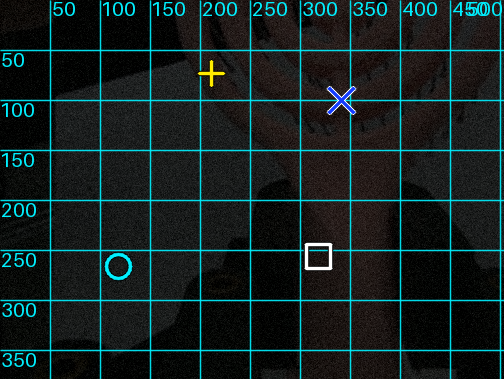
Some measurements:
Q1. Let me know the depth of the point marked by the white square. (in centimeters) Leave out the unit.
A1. 8.4

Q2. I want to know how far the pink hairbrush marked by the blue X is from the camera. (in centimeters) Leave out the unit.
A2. 8.2

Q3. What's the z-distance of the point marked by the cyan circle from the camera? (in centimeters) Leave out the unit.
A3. 25.4

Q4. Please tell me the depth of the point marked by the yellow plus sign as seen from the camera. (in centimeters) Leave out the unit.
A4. 8.8

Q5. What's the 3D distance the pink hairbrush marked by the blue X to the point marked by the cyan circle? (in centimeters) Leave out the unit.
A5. 20.5

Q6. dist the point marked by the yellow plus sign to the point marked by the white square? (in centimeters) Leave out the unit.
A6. 4.2

